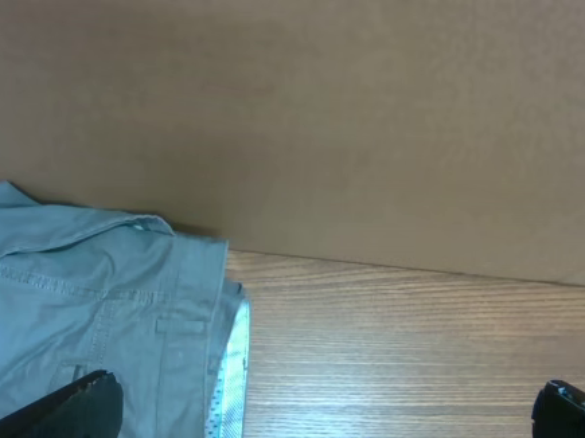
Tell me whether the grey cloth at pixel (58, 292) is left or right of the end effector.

left

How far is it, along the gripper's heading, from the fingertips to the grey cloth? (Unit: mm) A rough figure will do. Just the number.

233

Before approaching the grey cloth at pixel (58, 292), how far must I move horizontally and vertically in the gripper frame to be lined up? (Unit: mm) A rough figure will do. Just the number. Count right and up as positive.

(-227, -124)

